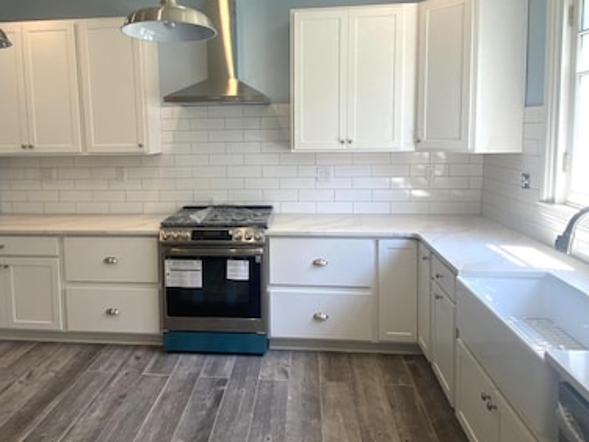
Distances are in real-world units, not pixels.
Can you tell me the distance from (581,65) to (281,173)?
199 cm

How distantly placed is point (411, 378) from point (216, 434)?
1.23m

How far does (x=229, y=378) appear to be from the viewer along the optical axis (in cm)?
266

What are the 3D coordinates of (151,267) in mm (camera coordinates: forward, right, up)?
(2842, -1017, -307)

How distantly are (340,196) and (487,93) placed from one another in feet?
4.11

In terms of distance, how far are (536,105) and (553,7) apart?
55 centimetres

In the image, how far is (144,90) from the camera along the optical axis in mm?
2845

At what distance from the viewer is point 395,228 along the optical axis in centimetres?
282

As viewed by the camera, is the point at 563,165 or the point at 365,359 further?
the point at 365,359

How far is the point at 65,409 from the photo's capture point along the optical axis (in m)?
2.33

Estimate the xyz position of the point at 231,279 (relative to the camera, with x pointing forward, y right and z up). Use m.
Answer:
(2.79, -0.44, -0.38)

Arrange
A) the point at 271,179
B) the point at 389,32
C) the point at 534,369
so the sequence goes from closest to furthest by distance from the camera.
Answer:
the point at 534,369 → the point at 389,32 → the point at 271,179

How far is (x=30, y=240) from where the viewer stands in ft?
9.15

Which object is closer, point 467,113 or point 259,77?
point 467,113

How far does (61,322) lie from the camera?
2926mm

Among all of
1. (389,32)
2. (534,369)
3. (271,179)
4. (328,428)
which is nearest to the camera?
(534,369)

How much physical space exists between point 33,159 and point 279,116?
210 centimetres

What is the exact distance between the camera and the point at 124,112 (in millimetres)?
2864

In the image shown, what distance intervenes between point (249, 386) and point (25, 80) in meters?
2.68

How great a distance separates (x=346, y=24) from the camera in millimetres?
2678

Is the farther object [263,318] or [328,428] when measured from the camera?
[263,318]

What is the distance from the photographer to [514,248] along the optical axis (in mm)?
2381

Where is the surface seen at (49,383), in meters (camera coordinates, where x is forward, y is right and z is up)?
(2.56, -1.53, -0.98)
